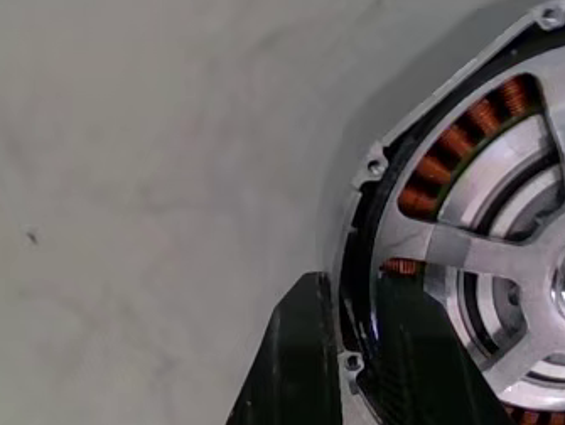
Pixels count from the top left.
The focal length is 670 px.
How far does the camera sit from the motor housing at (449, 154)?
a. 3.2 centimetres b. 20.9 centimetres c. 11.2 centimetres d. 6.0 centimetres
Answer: c. 11.2 centimetres
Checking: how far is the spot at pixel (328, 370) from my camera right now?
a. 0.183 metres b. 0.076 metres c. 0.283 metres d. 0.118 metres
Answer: b. 0.076 metres
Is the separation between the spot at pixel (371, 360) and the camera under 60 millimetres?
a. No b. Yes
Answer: a. No
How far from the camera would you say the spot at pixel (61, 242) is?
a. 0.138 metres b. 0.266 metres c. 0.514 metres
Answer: a. 0.138 metres
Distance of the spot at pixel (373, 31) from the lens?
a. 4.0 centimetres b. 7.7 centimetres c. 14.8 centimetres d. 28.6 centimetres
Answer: c. 14.8 centimetres
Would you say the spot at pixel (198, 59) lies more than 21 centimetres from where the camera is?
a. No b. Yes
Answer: a. No
